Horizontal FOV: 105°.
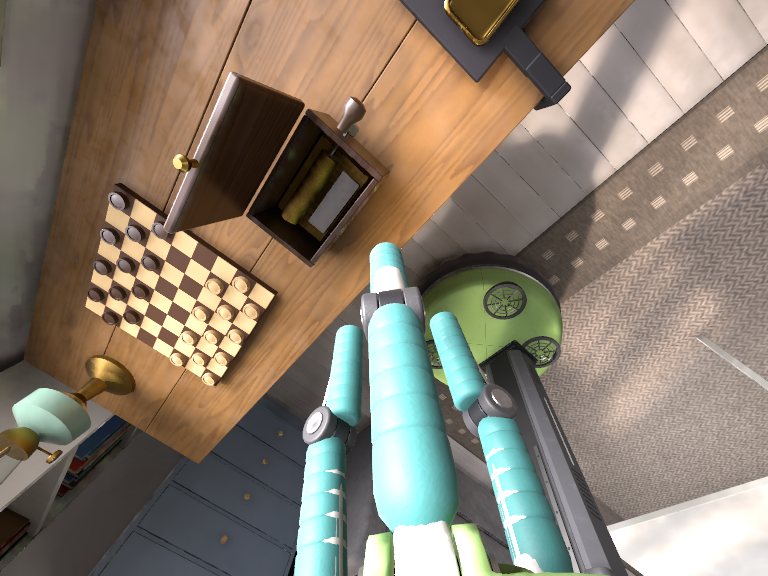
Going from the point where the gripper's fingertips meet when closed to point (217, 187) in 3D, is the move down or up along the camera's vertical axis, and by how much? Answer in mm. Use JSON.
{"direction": "up", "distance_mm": 117}

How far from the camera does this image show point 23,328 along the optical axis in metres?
0.745

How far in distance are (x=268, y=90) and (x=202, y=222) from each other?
0.155 meters

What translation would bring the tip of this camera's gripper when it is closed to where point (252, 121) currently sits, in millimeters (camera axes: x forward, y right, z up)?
(135, -125, 167)

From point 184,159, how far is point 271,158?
117 mm

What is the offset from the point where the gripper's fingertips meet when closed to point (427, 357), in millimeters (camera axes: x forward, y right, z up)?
(-69, 4, 0)

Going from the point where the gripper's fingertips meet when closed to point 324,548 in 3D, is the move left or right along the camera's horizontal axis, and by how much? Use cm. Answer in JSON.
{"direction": "left", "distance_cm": 2.1}

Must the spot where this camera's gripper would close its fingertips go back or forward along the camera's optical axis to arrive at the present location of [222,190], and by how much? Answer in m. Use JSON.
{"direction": "forward", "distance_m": 0.176}

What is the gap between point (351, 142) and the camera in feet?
1.167

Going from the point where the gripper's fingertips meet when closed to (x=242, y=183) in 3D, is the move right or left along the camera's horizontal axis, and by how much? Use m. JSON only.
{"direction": "left", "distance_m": 0.164}

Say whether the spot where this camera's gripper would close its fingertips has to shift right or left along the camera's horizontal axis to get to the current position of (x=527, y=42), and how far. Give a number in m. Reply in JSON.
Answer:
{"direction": "right", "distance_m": 0.149}

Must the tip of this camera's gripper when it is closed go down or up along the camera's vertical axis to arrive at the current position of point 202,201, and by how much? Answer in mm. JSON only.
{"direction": "up", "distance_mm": 102}

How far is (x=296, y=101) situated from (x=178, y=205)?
0.156m

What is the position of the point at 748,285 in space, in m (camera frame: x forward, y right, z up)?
(1.063, 1.322, 0.009)

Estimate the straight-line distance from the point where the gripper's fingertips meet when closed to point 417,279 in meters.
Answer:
1.134

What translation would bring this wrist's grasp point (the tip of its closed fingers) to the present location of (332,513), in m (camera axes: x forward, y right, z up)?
(-0.048, -0.020, -0.049)

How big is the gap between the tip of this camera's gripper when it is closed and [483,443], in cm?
5.7

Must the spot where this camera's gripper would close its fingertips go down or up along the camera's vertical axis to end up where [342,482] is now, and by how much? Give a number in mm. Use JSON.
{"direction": "down", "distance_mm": 46}

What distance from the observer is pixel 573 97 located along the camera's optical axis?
0.907 m

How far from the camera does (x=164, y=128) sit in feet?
1.396
